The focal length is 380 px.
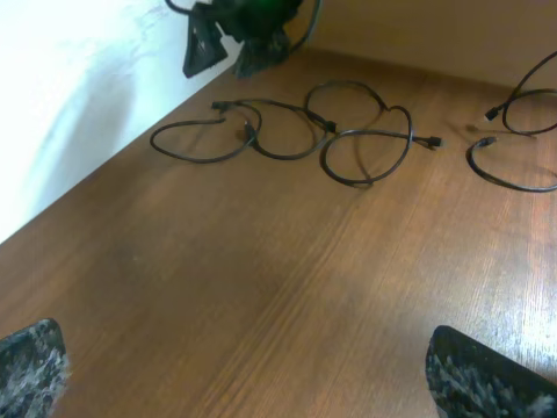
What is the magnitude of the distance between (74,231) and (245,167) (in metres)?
0.283

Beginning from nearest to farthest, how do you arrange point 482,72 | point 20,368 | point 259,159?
point 20,368 → point 259,159 → point 482,72

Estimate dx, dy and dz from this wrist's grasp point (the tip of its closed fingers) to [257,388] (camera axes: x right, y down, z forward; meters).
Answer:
(-0.015, 0.153, 0.294)

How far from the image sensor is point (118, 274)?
0.484 metres

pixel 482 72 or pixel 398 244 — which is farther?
pixel 482 72

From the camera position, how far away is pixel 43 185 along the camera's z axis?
549 mm

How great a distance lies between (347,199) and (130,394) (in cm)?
38.8

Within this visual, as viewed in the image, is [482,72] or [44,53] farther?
[482,72]

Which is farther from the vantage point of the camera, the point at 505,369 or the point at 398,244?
the point at 398,244

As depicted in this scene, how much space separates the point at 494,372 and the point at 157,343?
1.341 feet

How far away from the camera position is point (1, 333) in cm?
42.4

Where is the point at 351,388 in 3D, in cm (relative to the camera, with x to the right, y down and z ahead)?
(7.4, 18.5, 39.2)

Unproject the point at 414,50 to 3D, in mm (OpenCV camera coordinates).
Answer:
(300, -351, 854)

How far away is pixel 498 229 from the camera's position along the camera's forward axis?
0.541 metres

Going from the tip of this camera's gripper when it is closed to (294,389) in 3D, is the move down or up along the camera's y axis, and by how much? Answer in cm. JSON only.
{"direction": "down", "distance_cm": 15.3}

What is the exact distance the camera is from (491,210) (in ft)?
1.854

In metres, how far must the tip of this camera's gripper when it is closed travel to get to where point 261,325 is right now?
0.358

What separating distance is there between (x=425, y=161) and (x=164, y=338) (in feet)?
1.600

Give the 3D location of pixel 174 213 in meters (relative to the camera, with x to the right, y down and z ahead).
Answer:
(-0.158, 0.006, 0.561)

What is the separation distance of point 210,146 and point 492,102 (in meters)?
0.559

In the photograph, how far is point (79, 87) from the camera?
21.60 inches

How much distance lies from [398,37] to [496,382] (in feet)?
2.992

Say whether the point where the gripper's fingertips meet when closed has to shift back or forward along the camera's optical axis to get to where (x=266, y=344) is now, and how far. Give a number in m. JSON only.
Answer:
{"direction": "forward", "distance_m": 0.328}

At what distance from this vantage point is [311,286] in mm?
476

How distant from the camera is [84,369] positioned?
399 millimetres

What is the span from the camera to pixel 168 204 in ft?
1.878

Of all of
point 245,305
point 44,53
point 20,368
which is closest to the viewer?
point 20,368
